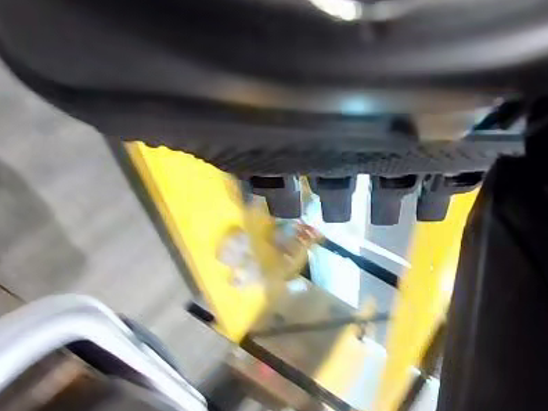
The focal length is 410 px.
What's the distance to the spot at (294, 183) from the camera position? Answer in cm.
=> 11.1 cm from the camera.
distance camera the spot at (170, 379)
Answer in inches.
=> Estimated at 19.6 in.
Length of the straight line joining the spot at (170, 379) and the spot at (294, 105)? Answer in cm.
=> Somewhere around 50.5 cm.
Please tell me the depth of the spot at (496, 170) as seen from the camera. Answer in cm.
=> It's roughly 5.8 cm from the lens.
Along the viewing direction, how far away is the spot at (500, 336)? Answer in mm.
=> Depth: 55 mm.
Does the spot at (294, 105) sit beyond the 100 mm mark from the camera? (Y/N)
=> N
